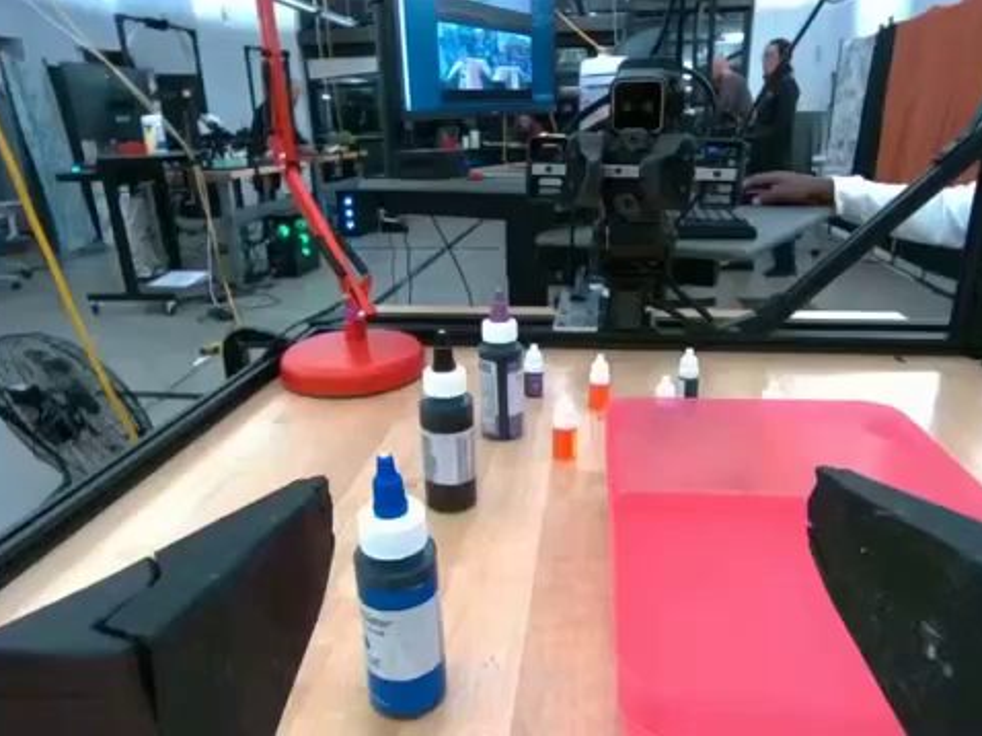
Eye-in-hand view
Q1. If a level laser beam moves downward across the image from its top, which of the purple-topped bottle at pixel x=502, y=352 or the blue bottle at pixel x=397, y=572 does it cross first?
A1. the purple-topped bottle

Q2. Does the blue bottle at pixel x=397, y=572 fail to be nearer the lens than the purple-topped bottle at pixel x=502, y=352?
A2. no

Q3. In a left-right flipped copy of this image, is the blue bottle at pixel x=397, y=572 to the left or right of the gripper?
A3. right

Q4. A gripper starting at the camera moves straight at a fixed speed. Which of the blue bottle at pixel x=397, y=572 or the purple-topped bottle at pixel x=502, y=352 takes more time to reach?
A4. the purple-topped bottle

